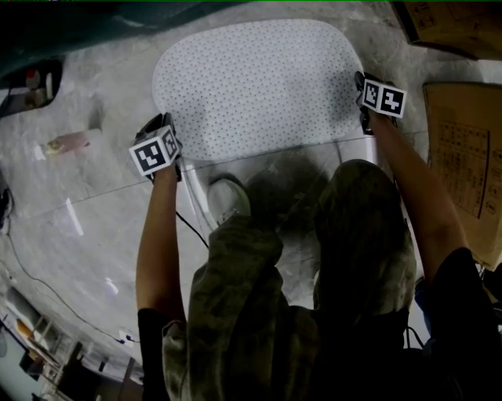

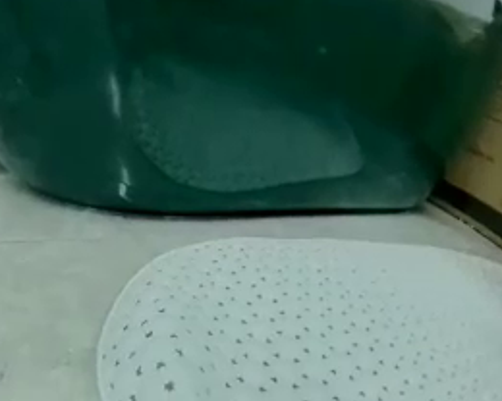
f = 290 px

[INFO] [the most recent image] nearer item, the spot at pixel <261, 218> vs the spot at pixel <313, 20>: The spot at pixel <313, 20>.
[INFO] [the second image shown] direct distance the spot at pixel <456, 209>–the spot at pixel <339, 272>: 73.8 cm.
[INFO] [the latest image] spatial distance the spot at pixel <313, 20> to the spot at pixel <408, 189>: 39.2 cm.
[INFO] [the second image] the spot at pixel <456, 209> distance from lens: 81.0 cm.
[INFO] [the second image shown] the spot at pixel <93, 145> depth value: 27.6 cm.
